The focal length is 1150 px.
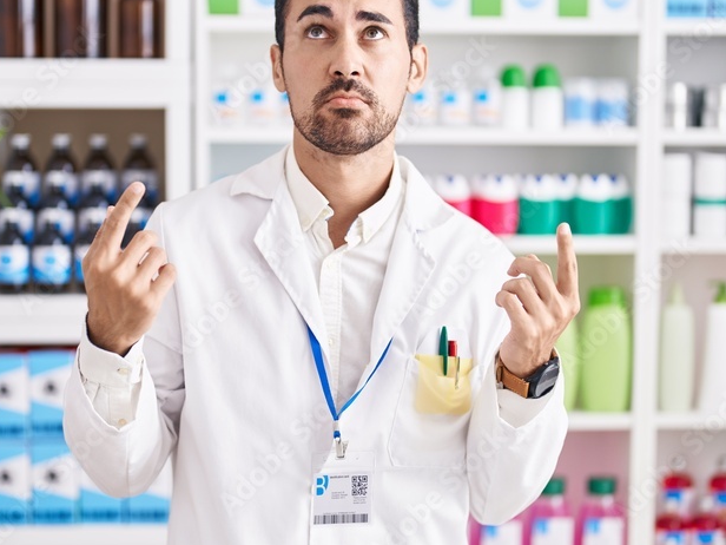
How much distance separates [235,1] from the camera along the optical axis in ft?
9.22

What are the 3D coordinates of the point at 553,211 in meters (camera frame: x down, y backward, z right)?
(-0.15, -2.94, 0.49)

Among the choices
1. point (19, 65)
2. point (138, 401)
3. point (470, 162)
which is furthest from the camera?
point (470, 162)

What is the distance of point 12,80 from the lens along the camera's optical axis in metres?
2.69

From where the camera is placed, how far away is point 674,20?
9.56 ft

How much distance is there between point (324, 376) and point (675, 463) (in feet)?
6.23

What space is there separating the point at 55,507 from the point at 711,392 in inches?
66.2

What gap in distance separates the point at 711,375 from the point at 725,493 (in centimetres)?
34

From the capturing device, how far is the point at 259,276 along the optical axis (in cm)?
169

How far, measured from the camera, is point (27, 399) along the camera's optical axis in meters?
2.73

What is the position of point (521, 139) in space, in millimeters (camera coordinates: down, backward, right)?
(-333, -2901, 398)

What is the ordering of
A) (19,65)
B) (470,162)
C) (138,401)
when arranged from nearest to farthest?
(138,401), (19,65), (470,162)

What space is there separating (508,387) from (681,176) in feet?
5.27

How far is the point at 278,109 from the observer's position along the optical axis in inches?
113

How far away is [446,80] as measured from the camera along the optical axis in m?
3.14

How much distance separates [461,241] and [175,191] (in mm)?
1137

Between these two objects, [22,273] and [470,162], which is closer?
[22,273]

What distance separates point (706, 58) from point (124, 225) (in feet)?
7.46

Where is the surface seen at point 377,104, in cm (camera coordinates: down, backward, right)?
(-24, -162, 2)

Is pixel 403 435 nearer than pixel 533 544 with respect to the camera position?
Yes

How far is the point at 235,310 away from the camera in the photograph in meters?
1.68

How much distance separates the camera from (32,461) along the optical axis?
2.74 meters

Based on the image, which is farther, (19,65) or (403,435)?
(19,65)
